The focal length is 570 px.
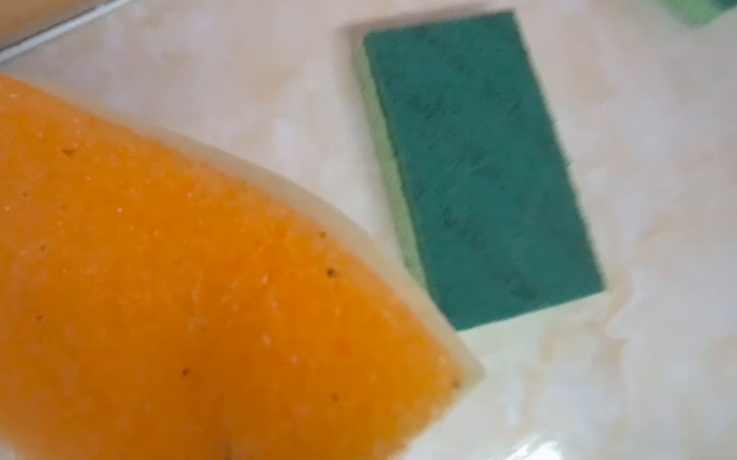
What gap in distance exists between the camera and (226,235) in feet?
0.29

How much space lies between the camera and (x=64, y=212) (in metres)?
0.10

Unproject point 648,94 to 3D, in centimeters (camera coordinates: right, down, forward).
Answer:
(12.6, -6.1, 29.1)

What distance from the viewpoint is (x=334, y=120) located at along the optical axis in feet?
0.79

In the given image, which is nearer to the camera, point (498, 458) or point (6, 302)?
point (6, 302)

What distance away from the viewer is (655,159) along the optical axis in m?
0.29

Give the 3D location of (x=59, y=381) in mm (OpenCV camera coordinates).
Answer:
(-56, 26, 97)

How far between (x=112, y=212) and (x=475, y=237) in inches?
6.30

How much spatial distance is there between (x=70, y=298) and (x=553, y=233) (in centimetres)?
19.0

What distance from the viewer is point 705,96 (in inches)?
11.83

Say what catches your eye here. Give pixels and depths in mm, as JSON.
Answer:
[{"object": "yellow sponge", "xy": [170, 291], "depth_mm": 92}]

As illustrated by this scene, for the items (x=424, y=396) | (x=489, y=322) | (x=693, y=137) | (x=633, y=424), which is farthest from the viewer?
(x=693, y=137)

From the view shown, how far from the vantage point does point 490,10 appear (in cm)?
27.2

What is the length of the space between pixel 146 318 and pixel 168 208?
1.8 centimetres

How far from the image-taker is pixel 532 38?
10.89 inches

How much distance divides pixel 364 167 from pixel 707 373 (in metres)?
0.16

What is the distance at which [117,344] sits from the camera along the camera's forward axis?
0.308 feet

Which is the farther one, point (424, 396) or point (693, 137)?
point (693, 137)
